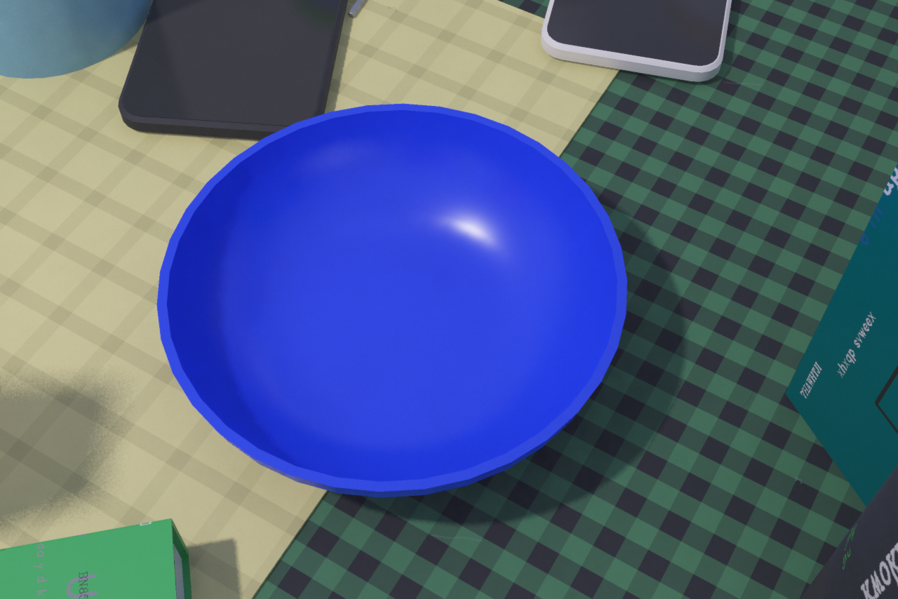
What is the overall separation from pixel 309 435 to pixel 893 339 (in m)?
0.171

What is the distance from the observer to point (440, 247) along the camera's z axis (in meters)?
0.401

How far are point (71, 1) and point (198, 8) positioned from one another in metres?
0.052

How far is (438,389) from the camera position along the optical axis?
1.213ft

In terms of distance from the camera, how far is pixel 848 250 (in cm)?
40.6

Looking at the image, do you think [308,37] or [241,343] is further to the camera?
[308,37]

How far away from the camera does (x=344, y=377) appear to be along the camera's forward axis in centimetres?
37.2

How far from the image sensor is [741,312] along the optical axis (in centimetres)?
39.2

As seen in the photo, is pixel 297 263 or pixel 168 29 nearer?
pixel 297 263

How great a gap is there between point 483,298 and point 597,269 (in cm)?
4.3

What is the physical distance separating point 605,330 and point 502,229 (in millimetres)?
62

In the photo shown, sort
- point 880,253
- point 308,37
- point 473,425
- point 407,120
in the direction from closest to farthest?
point 880,253
point 473,425
point 407,120
point 308,37

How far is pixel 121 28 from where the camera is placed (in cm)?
45.6

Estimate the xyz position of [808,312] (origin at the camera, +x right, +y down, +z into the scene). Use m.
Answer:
(0.122, 0.004, 0.392)

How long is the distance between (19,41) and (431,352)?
0.204m

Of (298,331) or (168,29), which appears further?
(168,29)

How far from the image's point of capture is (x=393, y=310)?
0.387m

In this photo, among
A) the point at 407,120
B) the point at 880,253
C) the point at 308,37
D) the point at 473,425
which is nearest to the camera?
the point at 880,253

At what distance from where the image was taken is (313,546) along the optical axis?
346mm

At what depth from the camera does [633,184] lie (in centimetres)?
42.3

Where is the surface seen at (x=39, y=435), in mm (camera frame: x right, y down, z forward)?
(-130, 43, 365)

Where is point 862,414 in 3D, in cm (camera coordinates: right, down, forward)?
(12.0, 3.3, 33.4)

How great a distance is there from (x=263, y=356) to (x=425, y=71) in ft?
0.474
